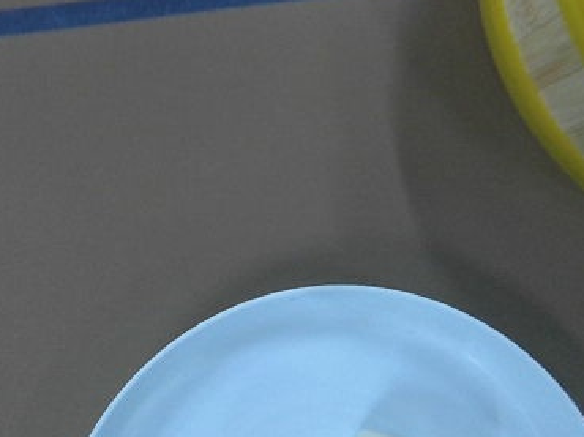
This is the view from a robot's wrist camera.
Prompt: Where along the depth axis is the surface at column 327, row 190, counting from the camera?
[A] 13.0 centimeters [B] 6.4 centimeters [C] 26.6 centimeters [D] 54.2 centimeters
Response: C

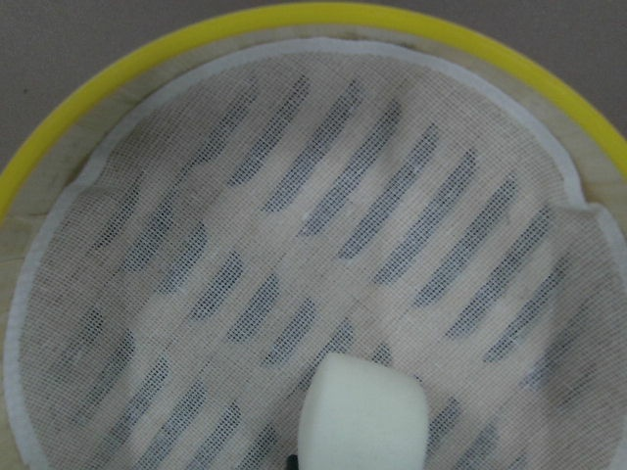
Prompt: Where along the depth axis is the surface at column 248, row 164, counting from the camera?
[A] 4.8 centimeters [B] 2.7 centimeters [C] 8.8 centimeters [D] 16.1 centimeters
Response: D

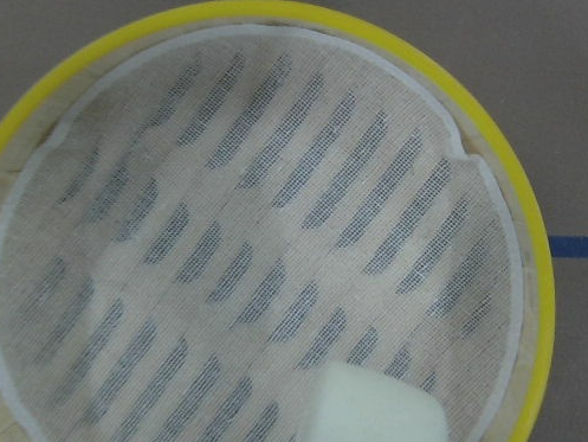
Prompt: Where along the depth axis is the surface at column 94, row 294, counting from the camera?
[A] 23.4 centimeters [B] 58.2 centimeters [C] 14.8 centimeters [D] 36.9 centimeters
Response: A

